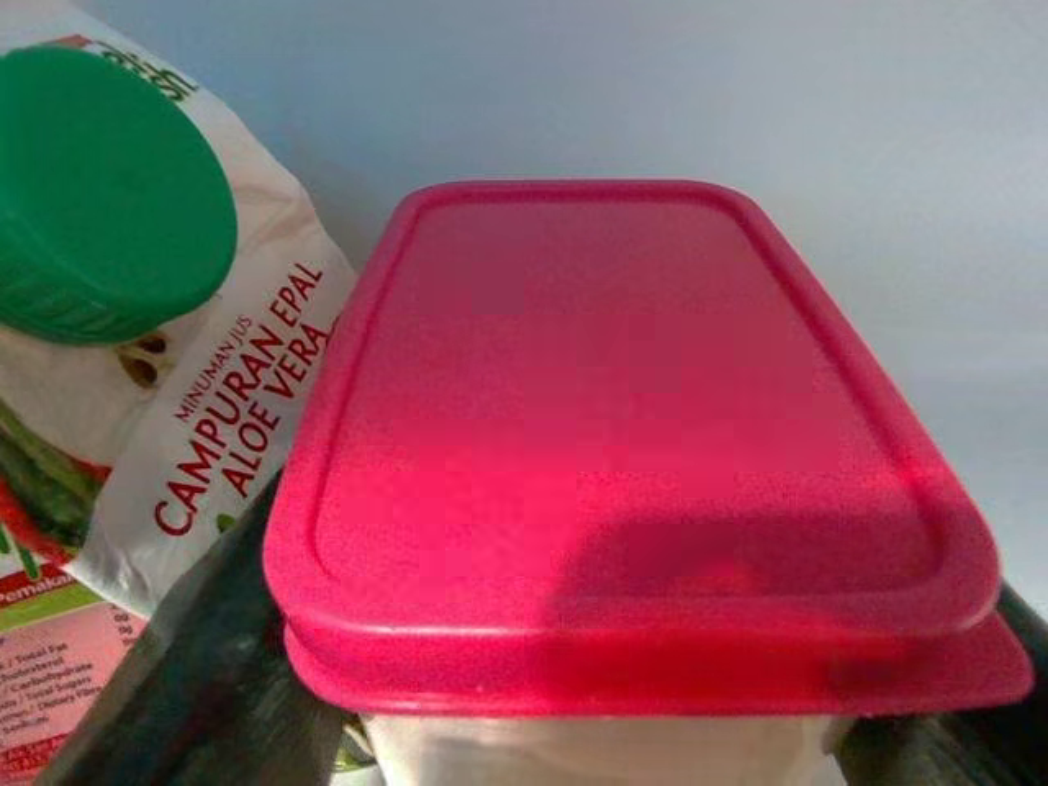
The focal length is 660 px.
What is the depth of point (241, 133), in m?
0.094
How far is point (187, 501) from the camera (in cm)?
7.6
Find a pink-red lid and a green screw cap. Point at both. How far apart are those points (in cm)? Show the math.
Pink-red lid: at (629, 436), depth ≈ 6.2 cm
Green screw cap: at (107, 197), depth ≈ 6.9 cm
Gap across the image ≈ 5.9 cm
Depth gap = 6.9 − 6.2 = 0.7 cm
Total distance = √(gap across the image² + depth gap²) = √(5.9² + 0.7²) = 5.9 cm
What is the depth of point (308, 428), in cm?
6.4
